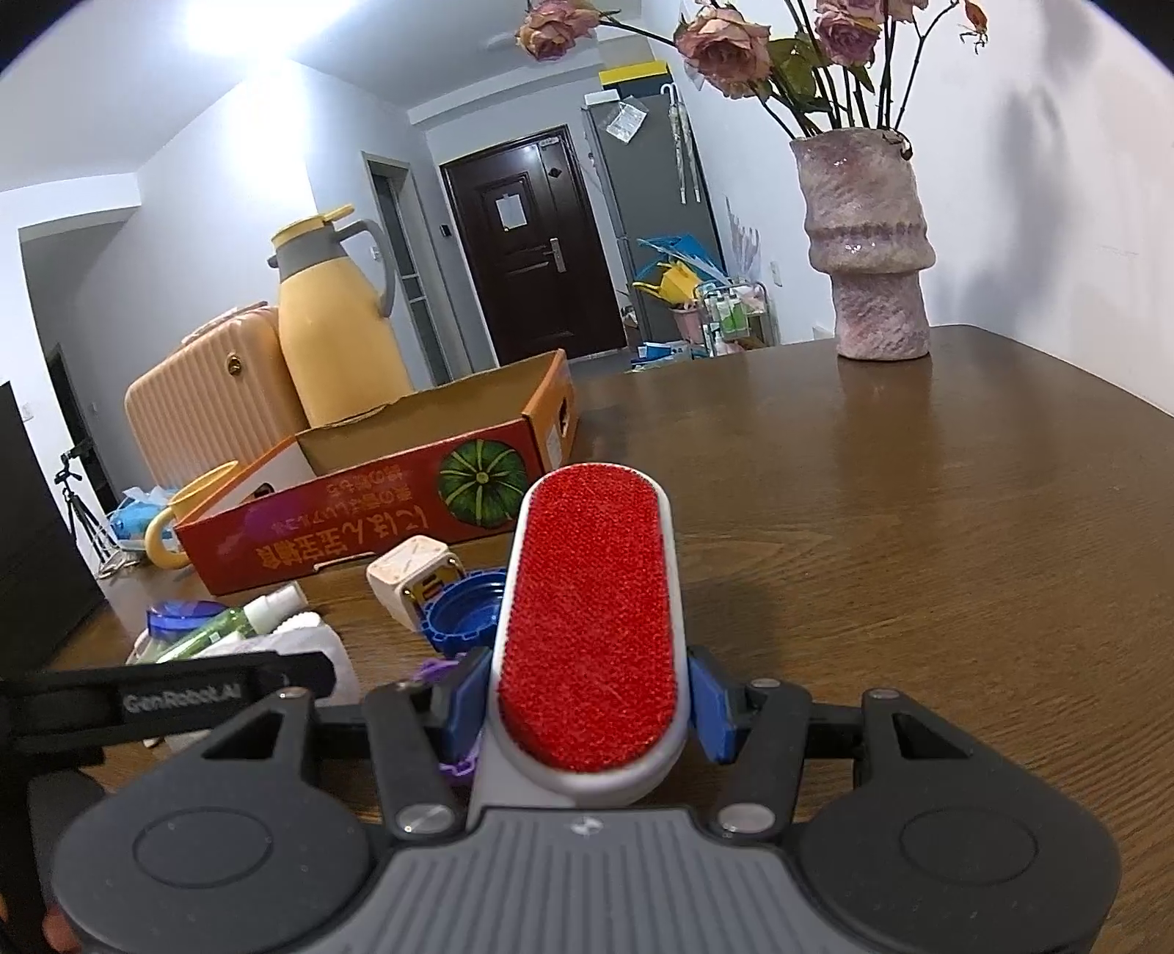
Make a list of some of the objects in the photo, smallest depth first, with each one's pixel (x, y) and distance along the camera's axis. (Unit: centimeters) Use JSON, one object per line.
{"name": "beige cube", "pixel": [403, 579], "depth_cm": 26.0}
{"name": "red cardboard box", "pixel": [453, 462], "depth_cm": 32.2}
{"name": "pink textured vase", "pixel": [865, 223], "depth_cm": 40.0}
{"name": "yellow mug", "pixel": [191, 496], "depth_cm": 44.9}
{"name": "yellow thermos jug", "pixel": [343, 358], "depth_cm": 55.4}
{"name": "pink suitcase", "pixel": [227, 392], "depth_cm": 56.2}
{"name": "yellow watering can", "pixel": [678, 284], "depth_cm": 242.6}

